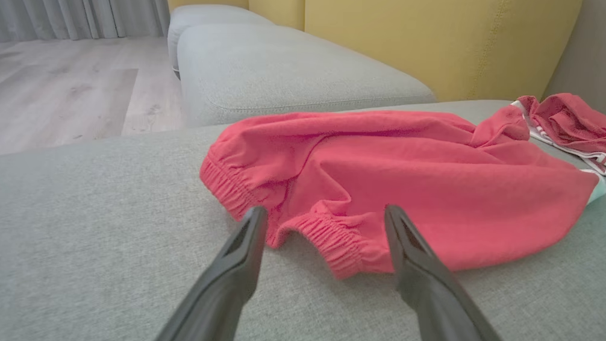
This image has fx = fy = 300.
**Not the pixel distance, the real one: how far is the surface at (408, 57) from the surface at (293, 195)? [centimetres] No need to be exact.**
About 80 centimetres apart.

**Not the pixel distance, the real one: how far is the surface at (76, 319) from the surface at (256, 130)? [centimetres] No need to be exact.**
About 13 centimetres apart.

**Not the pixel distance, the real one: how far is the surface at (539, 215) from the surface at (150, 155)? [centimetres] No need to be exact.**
About 33 centimetres apart.

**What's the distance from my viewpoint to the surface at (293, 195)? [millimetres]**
Close to 191 millimetres.

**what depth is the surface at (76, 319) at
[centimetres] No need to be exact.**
14 centimetres, roughly.

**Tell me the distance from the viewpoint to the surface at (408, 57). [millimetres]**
I'd estimate 842 millimetres.

